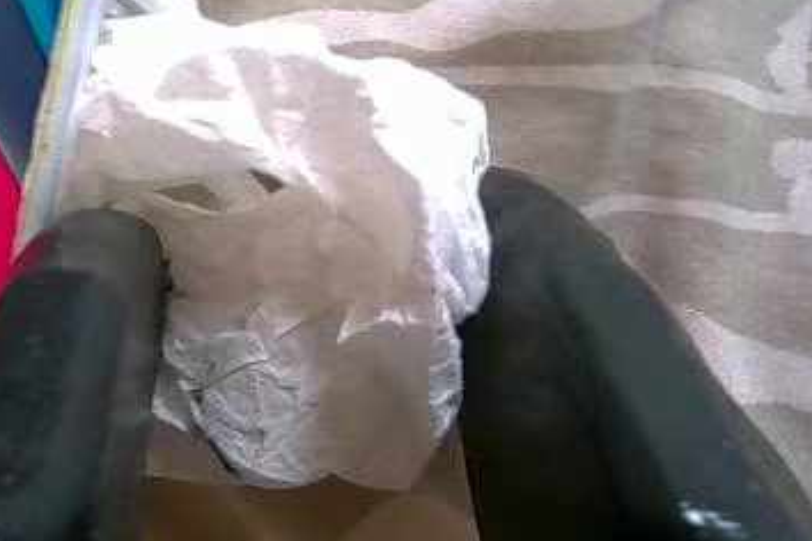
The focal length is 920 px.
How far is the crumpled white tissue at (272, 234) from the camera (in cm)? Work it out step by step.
True span ~ 5.0 cm
Opposite edges: (214, 476), (321, 35)
Apparent span = sqrt((321 - 214)**2 + (476 - 35)**2) = 454 px
Distance from the camera = focal length * true span / apparent span = 920 * 5.0 / 454 = 10.1 cm
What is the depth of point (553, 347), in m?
0.077
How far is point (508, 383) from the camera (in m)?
0.082
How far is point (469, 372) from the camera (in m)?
0.089
